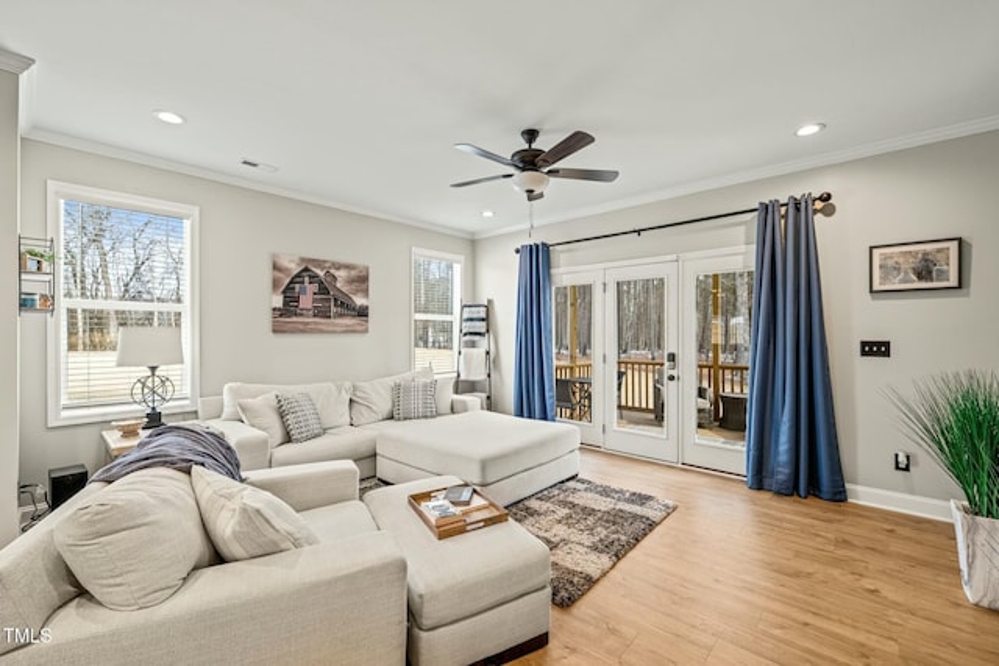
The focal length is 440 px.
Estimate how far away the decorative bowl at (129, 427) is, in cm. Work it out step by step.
Edges: (111, 425), (143, 422)
True span ≈ 23.2 cm
Span in the image = sqrt((143 - 111)^2 + (425 - 422)^2) = 32 px
Depth = focal length * true span / span in the image = 440 * 23.2 / 32 = 319.0 cm
